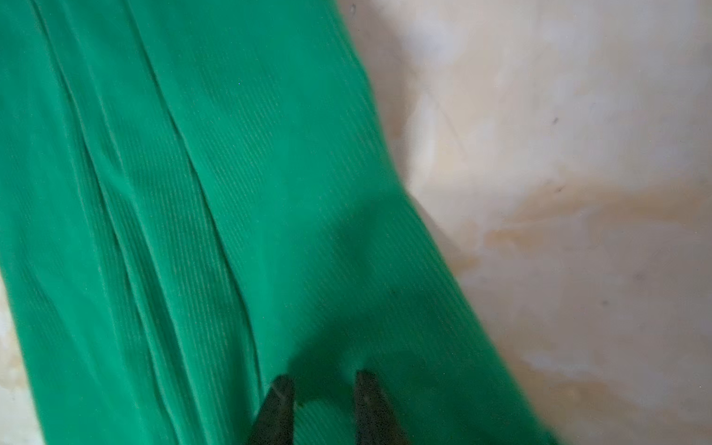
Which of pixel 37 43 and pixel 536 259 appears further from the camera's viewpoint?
pixel 37 43

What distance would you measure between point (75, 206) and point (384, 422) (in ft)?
0.465

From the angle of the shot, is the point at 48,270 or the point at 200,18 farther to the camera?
the point at 48,270

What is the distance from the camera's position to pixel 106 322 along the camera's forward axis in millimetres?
120

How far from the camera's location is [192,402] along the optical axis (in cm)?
11.2

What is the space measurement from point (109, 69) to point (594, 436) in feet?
0.604

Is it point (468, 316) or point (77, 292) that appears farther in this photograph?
point (77, 292)

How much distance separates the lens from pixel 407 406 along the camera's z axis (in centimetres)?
9.9

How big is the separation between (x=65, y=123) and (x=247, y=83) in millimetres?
85

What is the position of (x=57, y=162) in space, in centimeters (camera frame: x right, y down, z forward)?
(-12.8, -2.4, 12.1)

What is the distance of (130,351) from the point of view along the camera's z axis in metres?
0.114

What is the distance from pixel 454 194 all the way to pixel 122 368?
14.0 cm

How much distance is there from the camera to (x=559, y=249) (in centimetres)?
9.2

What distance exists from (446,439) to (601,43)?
10.9cm

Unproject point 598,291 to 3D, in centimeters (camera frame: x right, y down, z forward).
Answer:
(6.3, 1.7, 9.1)

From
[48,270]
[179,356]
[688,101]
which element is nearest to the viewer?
[688,101]

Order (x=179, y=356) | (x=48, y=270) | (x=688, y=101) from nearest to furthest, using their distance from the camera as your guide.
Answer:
1. (x=688, y=101)
2. (x=179, y=356)
3. (x=48, y=270)

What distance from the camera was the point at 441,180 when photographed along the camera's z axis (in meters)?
0.096

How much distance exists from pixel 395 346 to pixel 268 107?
7.9cm

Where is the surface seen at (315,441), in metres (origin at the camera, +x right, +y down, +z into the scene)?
(-0.015, 0.070, 0.107)

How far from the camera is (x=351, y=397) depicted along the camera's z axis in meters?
0.103

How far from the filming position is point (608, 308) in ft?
0.297

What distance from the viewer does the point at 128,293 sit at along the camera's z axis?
0.112 m
